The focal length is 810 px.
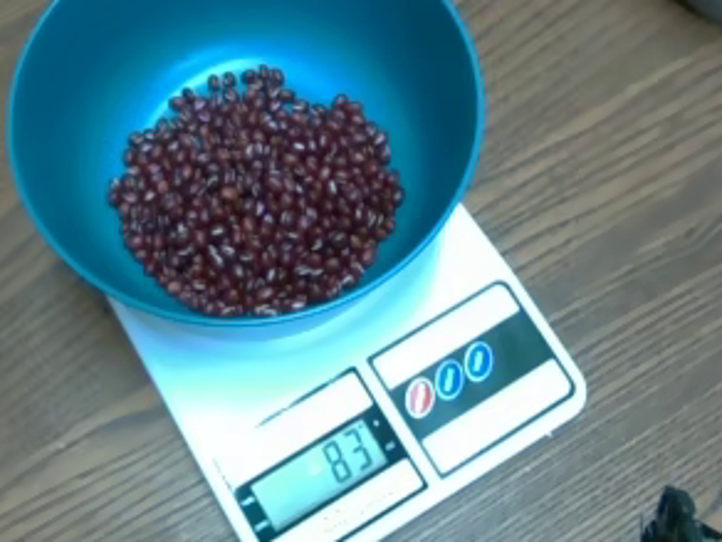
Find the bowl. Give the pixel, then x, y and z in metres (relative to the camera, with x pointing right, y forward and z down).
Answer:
(90,70), at (-0.107, 0.307, -0.079)

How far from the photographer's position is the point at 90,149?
315 mm

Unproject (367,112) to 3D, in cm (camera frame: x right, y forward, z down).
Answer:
(0.2, 34.9, -6.8)

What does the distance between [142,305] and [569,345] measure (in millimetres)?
192

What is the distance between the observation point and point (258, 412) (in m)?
0.322

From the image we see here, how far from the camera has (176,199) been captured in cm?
31.9

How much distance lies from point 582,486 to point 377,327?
0.105 m

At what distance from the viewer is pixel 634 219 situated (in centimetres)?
38.3

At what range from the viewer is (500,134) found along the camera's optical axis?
1.297 ft

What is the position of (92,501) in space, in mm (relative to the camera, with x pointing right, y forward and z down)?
(-112, 324, 96)

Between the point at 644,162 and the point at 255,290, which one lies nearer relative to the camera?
the point at 255,290

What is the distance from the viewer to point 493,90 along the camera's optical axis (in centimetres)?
40.4

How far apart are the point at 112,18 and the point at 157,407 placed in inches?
6.37

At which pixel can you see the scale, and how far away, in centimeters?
(473, 308), 34.2 centimeters

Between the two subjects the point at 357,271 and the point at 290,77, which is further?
the point at 290,77

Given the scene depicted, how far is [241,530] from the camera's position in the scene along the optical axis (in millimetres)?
308

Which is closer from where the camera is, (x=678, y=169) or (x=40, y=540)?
(x=40, y=540)

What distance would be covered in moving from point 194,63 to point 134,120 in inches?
1.45

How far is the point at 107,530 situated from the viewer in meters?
0.320
